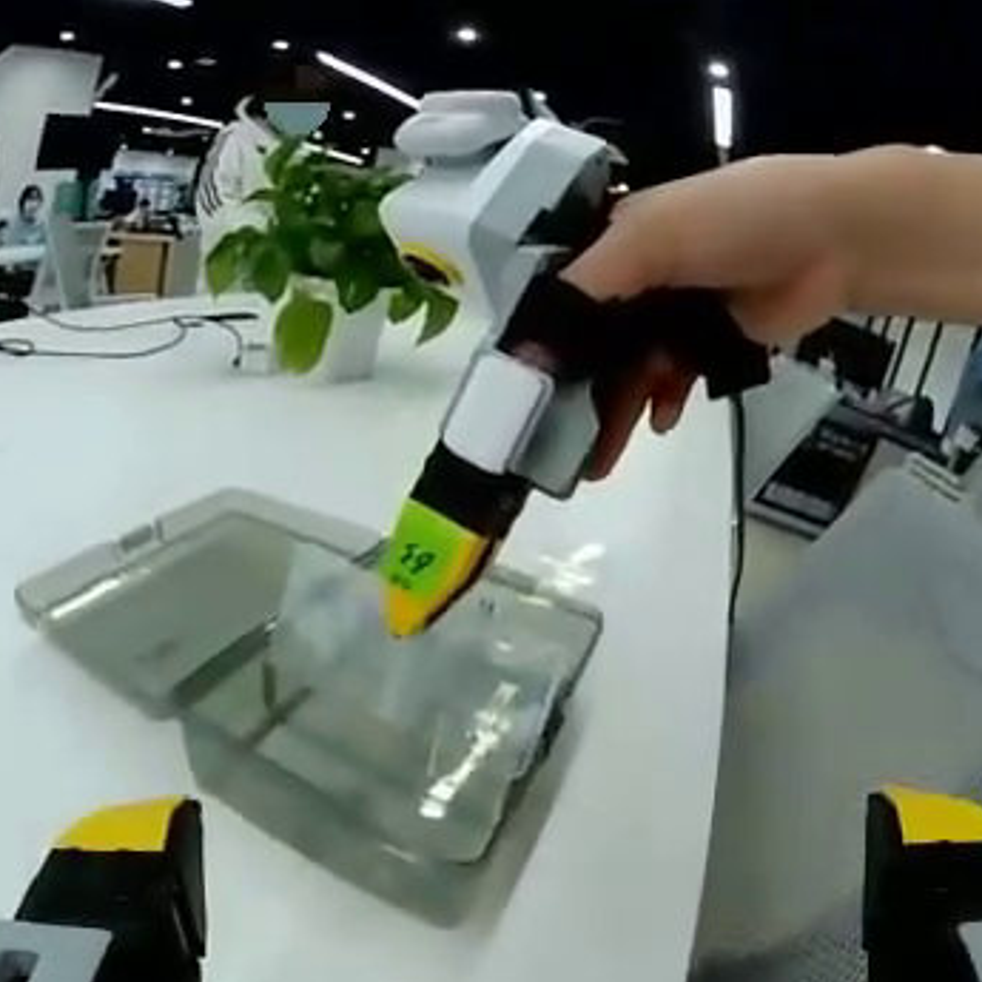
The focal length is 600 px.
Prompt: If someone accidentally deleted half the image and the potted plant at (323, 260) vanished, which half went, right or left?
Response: Left.

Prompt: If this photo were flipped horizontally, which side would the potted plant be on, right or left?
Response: Right.

